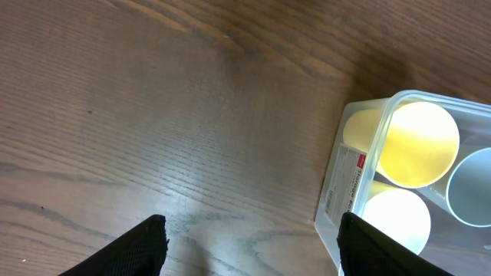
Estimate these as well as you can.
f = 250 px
Q1. Where is the container at (471,113) left-right relative to the gripper fingers, and how far? A rough figure will do. Tell me briefly.
A1. Should be 189 millimetres to the right.

Q2. What distance along the pointing axis separates the jaws from the white cup at (459,192)? A rough figure will do. Tell me briefly.
A2. The white cup at (459,192): 125 millimetres.

Q3. What advance is still needed to bring the fingertips level with the container at (471,113)? A rough figure will do. Tell me briefly.
A3. About 126 millimetres along the axis.

Q4. After going 200 millimetres forward, am I still short of the pale yellow cup at (420,149)?
A4. no

Q5. How far across, left or right, is the white cup at (459,192) from the jaws? A rough figure will do. Tell me briefly.
A5. Something like 210 millimetres to the right.

Q6. From the wrist camera view, is the pale yellow cup at (420,149) on the gripper's left side?
A6. no

